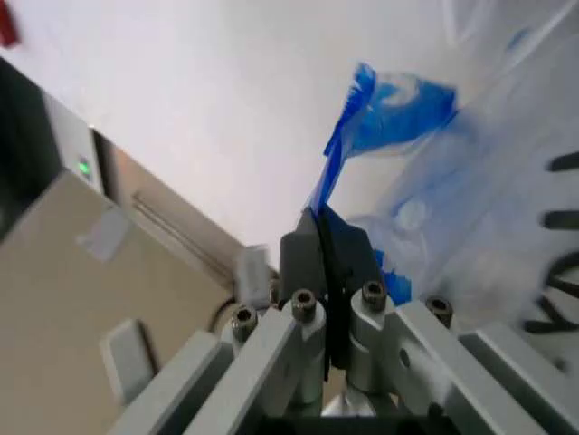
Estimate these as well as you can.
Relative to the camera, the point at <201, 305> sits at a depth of 190.9 centimeters.
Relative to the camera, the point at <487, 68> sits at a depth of 34.9 centimeters.
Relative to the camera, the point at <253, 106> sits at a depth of 58.4 centimeters.
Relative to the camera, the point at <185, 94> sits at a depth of 62.7 centimeters.
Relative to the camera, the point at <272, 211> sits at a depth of 72.9 centimeters.
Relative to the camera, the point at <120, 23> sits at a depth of 58.7 centimeters.
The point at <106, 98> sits 72.2 centimeters from the camera.
